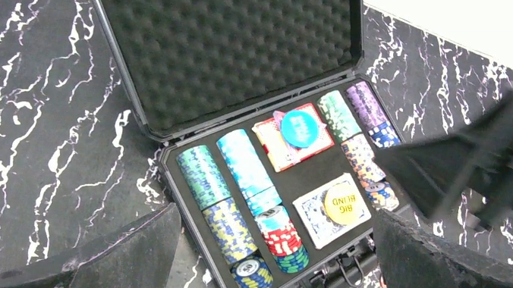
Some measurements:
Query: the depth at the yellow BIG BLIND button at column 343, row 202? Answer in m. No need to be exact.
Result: 0.41
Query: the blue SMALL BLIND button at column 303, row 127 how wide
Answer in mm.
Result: 49
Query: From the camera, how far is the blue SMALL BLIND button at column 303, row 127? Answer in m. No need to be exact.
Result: 0.41
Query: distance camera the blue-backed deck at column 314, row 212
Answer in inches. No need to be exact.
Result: 16
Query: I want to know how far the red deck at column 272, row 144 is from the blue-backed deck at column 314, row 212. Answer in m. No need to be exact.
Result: 0.10
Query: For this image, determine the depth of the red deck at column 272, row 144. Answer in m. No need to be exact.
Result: 0.41
